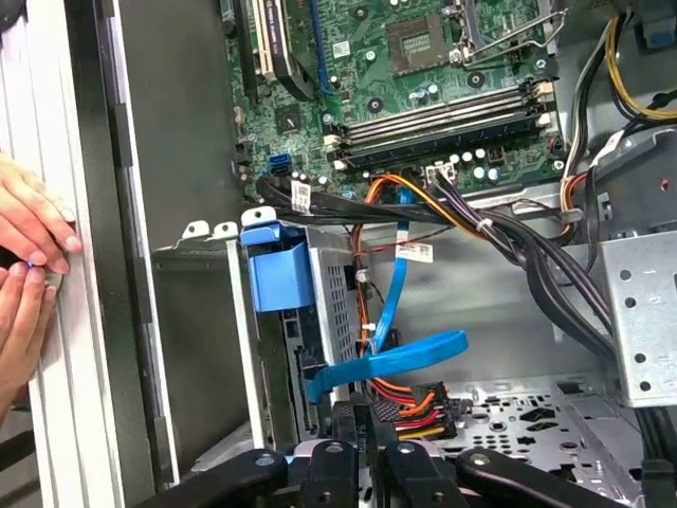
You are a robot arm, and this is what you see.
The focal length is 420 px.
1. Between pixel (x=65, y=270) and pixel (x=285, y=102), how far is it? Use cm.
28.4
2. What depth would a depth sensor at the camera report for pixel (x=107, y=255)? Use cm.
19.9
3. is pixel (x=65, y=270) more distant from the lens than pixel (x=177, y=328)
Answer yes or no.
yes
